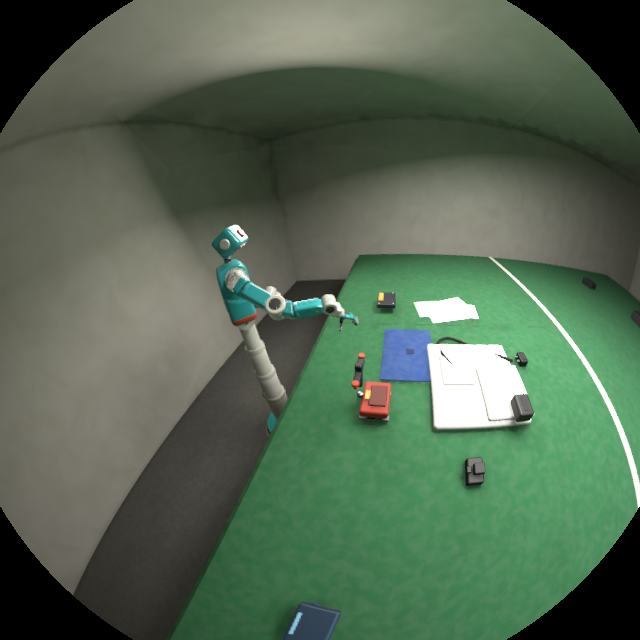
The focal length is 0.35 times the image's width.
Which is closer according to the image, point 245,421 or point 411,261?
point 245,421

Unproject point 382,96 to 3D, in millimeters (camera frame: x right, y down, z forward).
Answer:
(783, -2800, 1708)

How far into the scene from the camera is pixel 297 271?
4.579 metres

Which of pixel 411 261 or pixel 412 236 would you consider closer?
pixel 411 261

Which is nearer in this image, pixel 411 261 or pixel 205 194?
pixel 205 194

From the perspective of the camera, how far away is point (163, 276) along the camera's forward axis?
1762 millimetres

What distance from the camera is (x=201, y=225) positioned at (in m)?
2.157

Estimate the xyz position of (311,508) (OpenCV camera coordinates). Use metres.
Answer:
(-0.032, 0.711, 0.631)

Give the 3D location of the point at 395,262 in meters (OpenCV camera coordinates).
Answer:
(0.976, -0.743, 2.710)

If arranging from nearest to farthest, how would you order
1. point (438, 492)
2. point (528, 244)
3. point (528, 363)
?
point (438, 492) → point (528, 363) → point (528, 244)

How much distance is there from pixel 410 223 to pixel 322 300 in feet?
11.129

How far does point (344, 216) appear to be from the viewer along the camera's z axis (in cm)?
368.7

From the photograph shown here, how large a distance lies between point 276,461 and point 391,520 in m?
0.540

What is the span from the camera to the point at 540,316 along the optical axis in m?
1.259

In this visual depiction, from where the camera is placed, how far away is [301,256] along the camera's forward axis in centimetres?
436.5

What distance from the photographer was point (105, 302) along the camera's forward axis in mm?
1192

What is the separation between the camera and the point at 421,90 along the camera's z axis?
141.0 cm

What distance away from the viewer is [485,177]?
8.125 feet

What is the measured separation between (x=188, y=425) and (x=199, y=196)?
2.513 m

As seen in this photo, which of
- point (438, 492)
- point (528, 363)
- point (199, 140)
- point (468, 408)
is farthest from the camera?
point (199, 140)

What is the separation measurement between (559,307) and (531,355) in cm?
106.9

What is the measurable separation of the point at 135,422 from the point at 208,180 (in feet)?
9.023

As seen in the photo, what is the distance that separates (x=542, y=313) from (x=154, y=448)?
3863 mm
